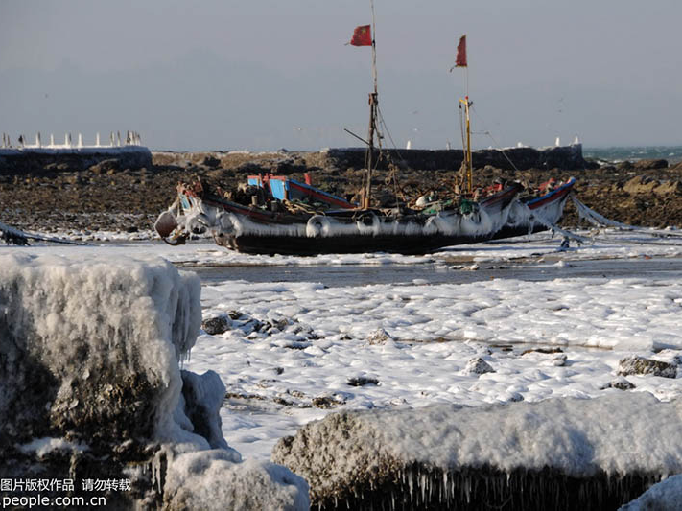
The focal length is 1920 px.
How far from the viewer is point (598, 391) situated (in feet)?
53.8

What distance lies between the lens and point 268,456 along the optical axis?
1202 centimetres

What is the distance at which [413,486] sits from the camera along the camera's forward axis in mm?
10084

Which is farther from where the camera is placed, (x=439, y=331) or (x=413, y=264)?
(x=413, y=264)

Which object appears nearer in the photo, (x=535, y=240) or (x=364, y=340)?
(x=364, y=340)

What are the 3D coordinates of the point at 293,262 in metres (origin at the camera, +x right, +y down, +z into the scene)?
(-1.00, 0.14, 40.79)

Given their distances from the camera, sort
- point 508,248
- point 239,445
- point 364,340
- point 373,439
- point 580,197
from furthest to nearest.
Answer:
point 580,197 > point 508,248 > point 364,340 > point 239,445 > point 373,439

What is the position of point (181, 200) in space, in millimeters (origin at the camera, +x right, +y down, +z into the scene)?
(-3734, -1282, 45089)

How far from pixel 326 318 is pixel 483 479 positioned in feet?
45.7

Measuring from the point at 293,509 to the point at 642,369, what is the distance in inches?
369

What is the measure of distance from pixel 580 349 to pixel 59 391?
38.9ft

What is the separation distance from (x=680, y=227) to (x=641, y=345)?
33.6 m

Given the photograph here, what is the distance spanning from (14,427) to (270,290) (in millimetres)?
20232

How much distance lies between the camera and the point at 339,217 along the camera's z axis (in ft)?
142

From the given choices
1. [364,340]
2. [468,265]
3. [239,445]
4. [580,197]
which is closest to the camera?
[239,445]

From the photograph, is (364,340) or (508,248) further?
(508,248)

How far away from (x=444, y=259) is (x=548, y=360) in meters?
22.6

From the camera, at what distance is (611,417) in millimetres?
10623

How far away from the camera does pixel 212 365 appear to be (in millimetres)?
18853

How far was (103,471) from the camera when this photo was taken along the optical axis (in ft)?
30.1

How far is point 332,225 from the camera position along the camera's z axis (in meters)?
43.1

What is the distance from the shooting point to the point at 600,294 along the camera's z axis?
2771 centimetres

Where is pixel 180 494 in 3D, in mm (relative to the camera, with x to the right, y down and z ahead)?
(-740, 1103, 8880)
